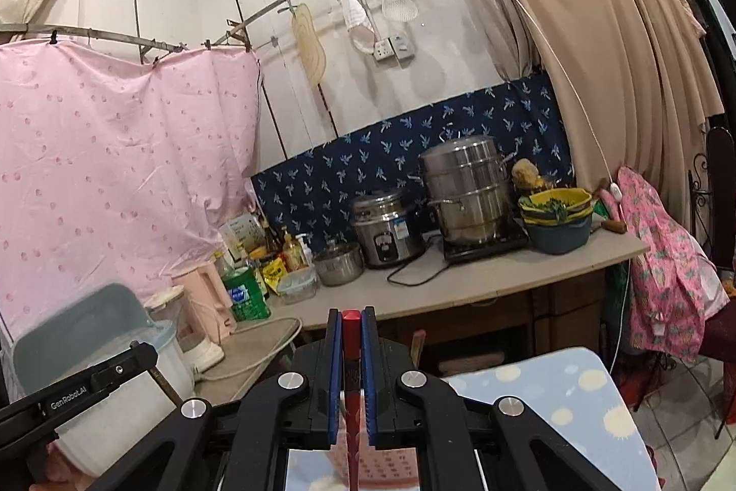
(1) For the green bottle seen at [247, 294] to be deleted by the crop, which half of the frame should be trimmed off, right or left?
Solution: left
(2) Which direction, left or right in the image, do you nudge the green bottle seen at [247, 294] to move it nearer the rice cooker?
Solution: right
